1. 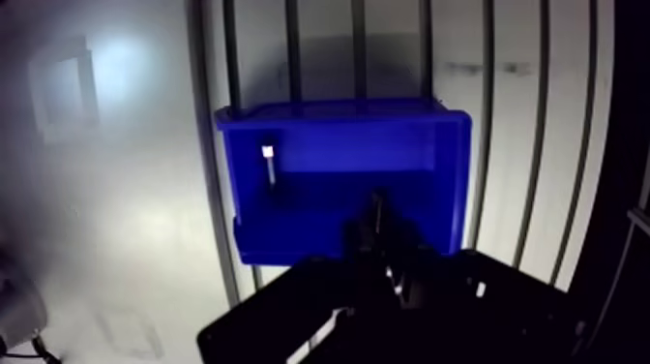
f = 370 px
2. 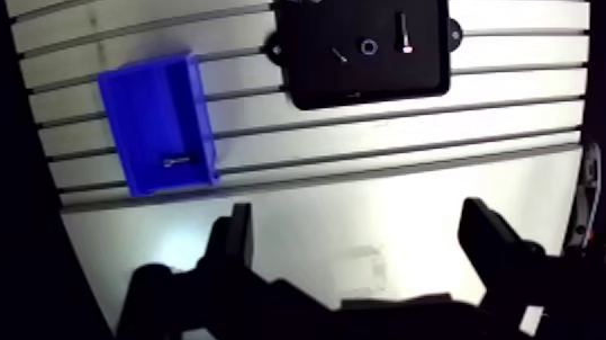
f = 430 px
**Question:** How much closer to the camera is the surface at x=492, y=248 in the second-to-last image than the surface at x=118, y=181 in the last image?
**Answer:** 24.7 centimetres

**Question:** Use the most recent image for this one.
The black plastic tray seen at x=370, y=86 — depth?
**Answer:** ~51.4 centimetres

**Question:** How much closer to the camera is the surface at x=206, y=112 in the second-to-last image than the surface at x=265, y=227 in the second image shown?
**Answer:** 29.2 centimetres

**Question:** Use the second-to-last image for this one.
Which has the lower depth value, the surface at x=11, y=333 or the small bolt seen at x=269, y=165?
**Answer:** the small bolt seen at x=269, y=165

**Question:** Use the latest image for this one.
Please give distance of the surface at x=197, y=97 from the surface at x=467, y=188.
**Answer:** ~39.2 centimetres

